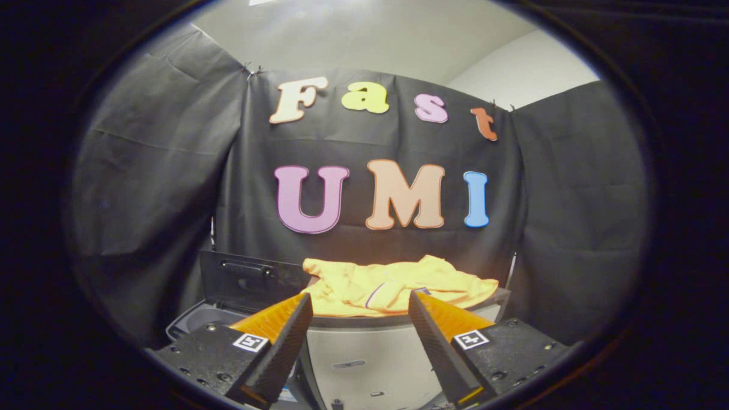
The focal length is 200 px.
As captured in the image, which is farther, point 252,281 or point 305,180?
point 305,180

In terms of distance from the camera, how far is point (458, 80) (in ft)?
5.606

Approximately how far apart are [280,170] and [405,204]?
53.7 centimetres

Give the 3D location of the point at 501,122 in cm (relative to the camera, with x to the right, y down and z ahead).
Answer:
(93.2, -66.6, 99.3)

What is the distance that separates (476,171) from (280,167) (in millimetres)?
926

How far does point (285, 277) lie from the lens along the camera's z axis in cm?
48.4

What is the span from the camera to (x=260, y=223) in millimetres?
729

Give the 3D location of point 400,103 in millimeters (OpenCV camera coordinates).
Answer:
(183, -596, 869)

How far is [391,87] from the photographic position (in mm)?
873

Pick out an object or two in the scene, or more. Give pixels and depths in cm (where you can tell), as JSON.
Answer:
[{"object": "small slot handle", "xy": [347, 364]}, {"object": "small washing machine", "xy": [202, 321]}, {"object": "crumpled yellow garment", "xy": [390, 284], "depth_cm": 31.1}]

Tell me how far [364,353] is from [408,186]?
697mm

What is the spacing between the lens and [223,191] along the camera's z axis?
65.7cm

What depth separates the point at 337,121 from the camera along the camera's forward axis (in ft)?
2.607

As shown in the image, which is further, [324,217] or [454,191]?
[454,191]

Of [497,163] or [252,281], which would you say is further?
[497,163]

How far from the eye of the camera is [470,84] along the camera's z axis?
152.7 cm

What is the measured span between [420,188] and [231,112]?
95.4cm

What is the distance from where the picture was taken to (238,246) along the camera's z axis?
2.241 ft
